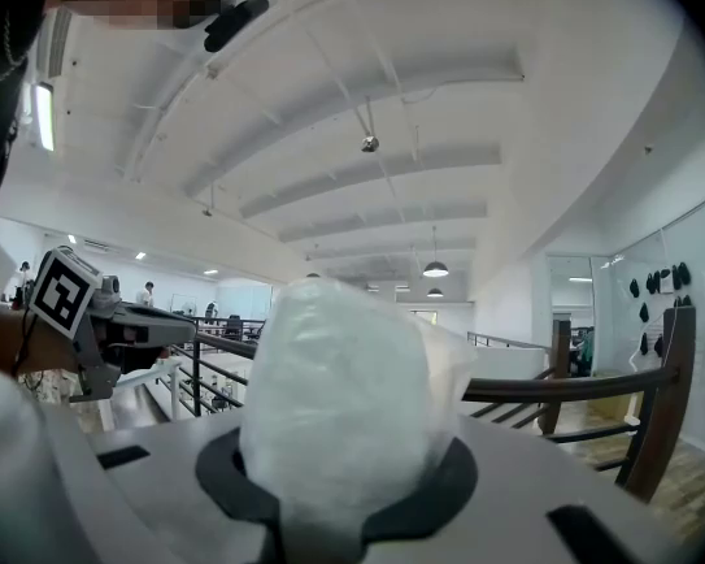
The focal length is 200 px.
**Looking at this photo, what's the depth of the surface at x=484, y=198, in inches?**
112.4 in

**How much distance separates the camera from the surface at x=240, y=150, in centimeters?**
209.4 cm

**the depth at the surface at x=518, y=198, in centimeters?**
172.0 cm

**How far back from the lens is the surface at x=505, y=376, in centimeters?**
131.2 cm

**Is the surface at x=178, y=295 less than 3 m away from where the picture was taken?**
no

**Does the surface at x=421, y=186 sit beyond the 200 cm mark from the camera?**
yes

